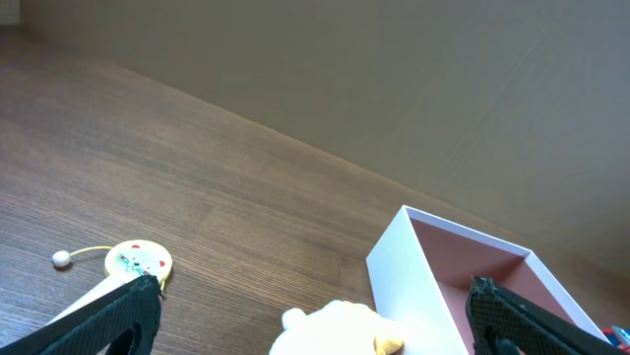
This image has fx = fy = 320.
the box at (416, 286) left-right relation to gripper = right
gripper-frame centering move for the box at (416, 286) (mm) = right by 89 and down by 139
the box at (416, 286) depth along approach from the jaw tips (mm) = 142
